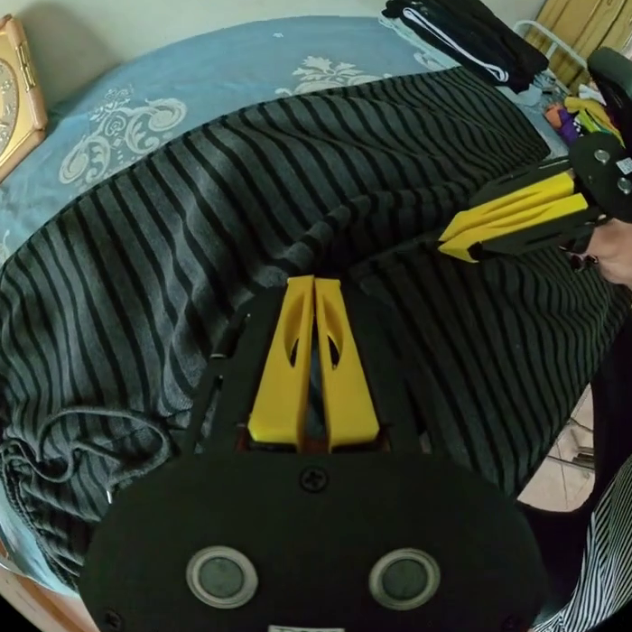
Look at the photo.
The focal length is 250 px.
**Depth of pixel x=494, y=155 from the viewer, in millimeters? Just the number.**
332

**Which is farther away in this picture, pixel x=381, y=256 or pixel x=211, y=291?**
pixel x=381, y=256

**How much farther than pixel x=93, y=297 is pixel x=453, y=115 from the camera, in millimeters? Just the number.**
139

**Say the depth of pixel x=119, y=419. [millimeters] Just the number.**
185

**how far apart pixel x=494, y=155 and pixel x=119, y=419
[millimeters] Just the number.**
652

**How far away from the viewer does pixel x=139, y=104 sit, in millimeters? Just the number.**
301

**Could you tell me how far apart pixel x=211, y=291 and pixel x=139, y=104 really are, in millimeters? Just the number.**
458

**Could you tell me how far apart pixel x=93, y=297 and pixel x=453, y=115 really are, in millimeters? Just the number.**
665

